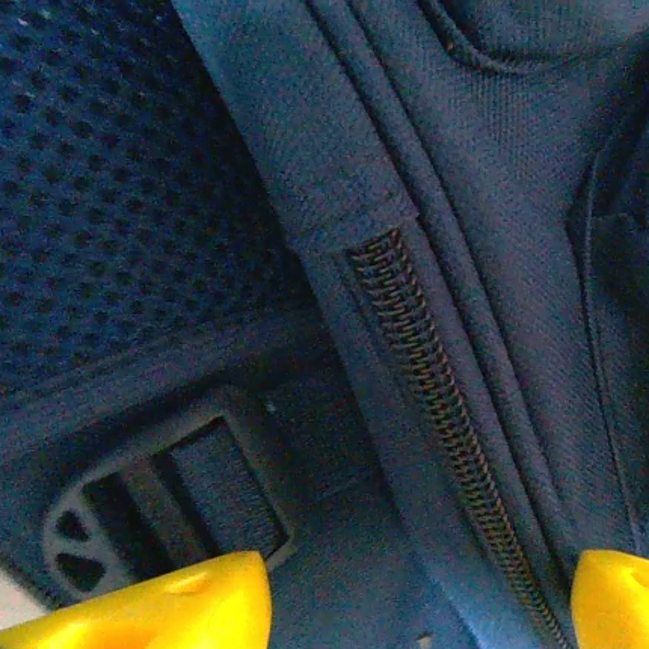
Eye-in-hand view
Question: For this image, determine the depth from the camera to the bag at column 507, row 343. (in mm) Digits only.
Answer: 98

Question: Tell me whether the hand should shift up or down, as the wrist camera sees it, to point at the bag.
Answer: up

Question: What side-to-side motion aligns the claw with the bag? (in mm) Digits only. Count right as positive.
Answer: +14

